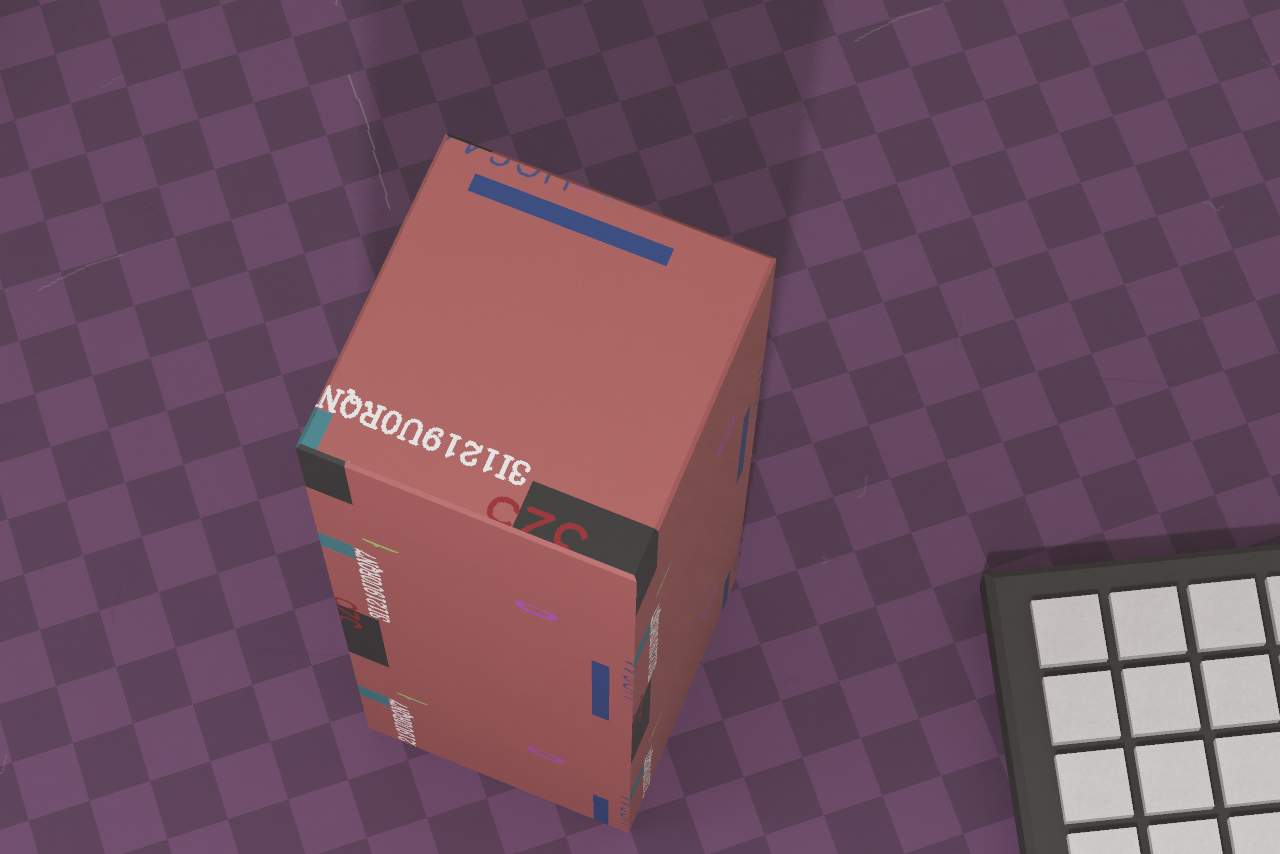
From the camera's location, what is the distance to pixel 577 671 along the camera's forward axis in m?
0.649

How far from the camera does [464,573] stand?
2.024 feet

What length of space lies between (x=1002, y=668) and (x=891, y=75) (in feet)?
0.542

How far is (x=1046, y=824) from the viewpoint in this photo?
29.50 inches

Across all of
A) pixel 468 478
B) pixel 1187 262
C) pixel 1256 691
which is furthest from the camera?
pixel 1187 262

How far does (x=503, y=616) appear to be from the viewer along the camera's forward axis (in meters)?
0.633

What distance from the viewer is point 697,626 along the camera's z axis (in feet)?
2.398

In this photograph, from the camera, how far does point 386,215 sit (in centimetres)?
81.7

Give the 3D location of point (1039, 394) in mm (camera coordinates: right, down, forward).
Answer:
(100, -8, 802)

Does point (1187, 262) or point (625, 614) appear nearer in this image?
point (625, 614)

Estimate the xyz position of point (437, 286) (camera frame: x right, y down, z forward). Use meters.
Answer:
(-0.038, -0.026, 0.597)

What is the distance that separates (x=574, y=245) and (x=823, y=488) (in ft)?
0.679

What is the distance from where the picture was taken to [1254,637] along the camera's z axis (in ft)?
2.502

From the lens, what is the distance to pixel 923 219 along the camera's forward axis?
32.22 inches

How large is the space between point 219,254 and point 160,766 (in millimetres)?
133

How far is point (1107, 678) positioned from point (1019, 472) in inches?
2.45

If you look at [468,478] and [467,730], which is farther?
[467,730]
